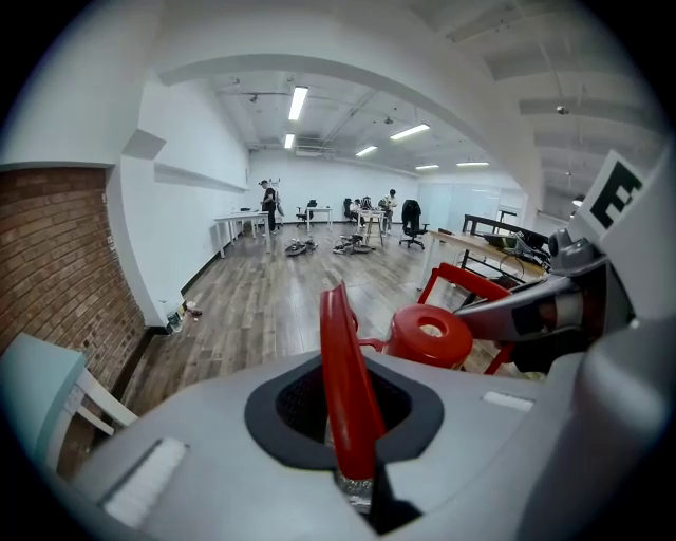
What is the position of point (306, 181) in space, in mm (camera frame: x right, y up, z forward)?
(-1168, 3444, 5599)

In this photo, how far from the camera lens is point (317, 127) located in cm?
381.4

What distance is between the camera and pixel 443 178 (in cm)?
540.2

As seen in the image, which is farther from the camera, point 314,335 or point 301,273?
point 301,273

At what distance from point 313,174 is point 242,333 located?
20.039 feet

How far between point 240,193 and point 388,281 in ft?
16.629

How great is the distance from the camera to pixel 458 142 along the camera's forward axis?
360.0cm

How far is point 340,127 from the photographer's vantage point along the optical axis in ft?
12.616

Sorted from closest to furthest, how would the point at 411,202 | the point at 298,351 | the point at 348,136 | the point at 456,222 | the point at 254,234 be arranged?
the point at 298,351 → the point at 411,202 → the point at 254,234 → the point at 348,136 → the point at 456,222

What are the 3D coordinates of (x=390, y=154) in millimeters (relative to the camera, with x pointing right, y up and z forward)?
(2289, 4992, 5778)

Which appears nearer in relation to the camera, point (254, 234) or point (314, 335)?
point (314, 335)

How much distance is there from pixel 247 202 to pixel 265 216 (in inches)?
136.94

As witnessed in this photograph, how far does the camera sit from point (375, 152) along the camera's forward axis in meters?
5.638

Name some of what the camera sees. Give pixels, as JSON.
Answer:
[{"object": "red plastic loop handle", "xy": [341, 369]}]

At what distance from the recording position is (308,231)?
4.894 metres

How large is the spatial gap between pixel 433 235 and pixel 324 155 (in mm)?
5723

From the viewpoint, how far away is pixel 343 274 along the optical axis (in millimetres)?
2221

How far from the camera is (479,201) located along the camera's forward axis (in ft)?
14.676
